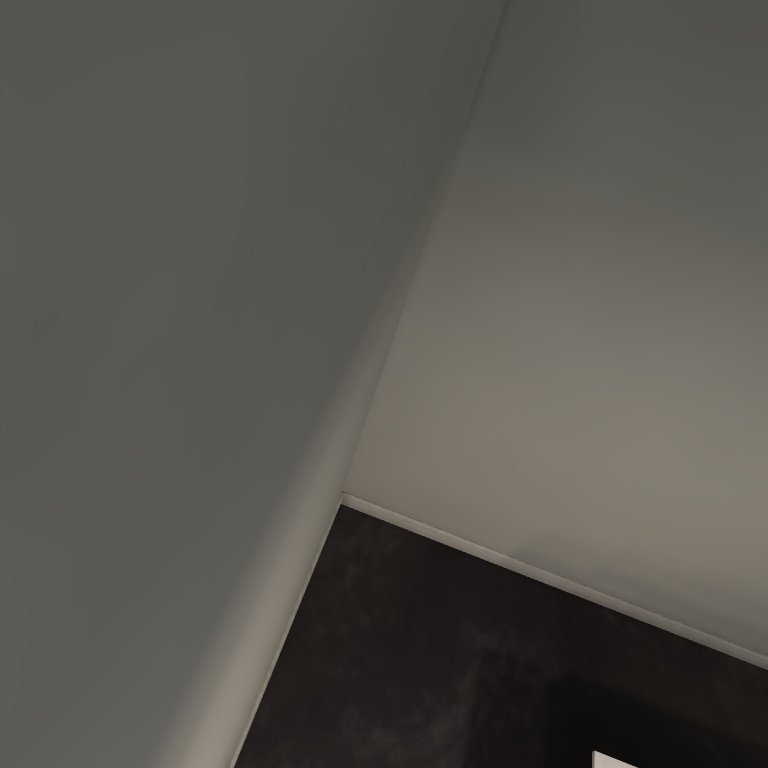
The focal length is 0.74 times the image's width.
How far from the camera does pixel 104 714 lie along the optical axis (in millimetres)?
319

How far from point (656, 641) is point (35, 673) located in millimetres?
3243

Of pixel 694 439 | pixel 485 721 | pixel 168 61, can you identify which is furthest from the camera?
pixel 485 721

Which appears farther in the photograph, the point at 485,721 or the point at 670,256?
the point at 485,721

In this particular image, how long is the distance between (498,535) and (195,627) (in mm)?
2455

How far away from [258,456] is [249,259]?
0.770ft

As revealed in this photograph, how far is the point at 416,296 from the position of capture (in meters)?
1.94

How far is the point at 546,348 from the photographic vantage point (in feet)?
6.34

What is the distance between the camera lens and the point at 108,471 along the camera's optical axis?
210 mm

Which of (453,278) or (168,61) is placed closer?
(168,61)

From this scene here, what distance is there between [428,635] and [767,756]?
1.62m

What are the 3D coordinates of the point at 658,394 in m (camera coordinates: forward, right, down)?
(1.932, 0.917, 0.035)

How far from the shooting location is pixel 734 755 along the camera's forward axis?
2584 millimetres

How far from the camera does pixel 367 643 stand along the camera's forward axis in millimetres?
2541

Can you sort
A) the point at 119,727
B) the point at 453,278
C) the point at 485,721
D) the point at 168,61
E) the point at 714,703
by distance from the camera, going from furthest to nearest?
the point at 714,703 → the point at 485,721 → the point at 453,278 → the point at 119,727 → the point at 168,61

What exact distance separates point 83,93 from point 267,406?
318 millimetres

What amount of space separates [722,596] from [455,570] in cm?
119.8

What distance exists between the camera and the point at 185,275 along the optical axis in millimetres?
212

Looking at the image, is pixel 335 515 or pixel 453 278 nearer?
pixel 453 278

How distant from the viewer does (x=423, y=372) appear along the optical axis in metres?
2.17

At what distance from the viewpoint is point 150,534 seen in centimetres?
28.2

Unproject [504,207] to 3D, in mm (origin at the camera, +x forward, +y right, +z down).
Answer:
(1636, 341, -499)

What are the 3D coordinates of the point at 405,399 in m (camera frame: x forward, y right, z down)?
(2.301, 0.086, 0.062)
